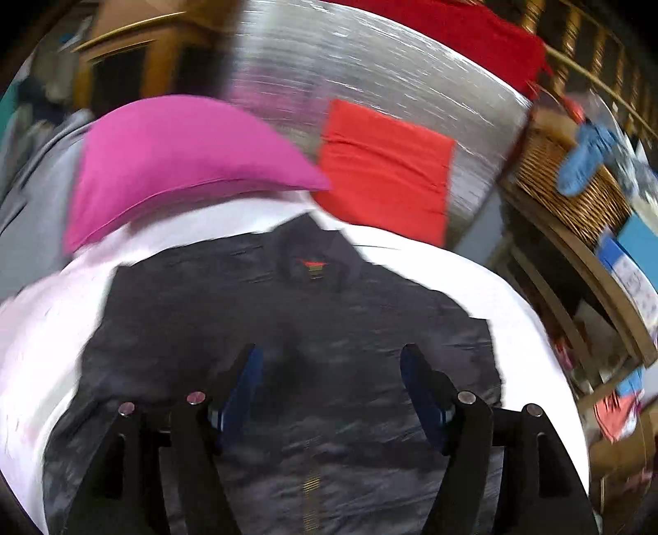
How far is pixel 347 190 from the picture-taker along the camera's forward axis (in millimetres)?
587

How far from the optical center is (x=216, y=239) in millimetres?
328

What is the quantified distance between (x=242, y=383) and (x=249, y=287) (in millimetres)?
218

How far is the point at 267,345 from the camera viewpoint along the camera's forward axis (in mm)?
241

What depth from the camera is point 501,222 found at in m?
0.833

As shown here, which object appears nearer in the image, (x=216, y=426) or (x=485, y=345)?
(x=216, y=426)

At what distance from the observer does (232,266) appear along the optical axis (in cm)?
30.6

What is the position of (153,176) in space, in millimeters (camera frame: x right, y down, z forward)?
(-218, -130, 239)

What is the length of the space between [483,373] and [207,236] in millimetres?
419

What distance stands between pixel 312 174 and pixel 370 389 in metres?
0.334

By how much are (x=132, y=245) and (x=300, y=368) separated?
306 mm

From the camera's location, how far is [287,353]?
24.1 centimetres

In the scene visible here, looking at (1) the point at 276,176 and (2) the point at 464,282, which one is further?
(2) the point at 464,282

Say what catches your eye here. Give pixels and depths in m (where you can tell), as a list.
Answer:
- wicker basket (576, 194)
- black quilted puffer jacket (288, 338): 0.255 m
- white fleecy bed cover (473, 280): 0.511 m

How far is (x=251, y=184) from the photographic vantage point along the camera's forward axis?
1.133ft

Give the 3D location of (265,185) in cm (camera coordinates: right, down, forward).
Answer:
(-9.6, -14.5, 35.8)

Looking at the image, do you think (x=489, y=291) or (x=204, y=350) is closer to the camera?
(x=204, y=350)

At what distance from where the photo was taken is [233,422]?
0.072 m
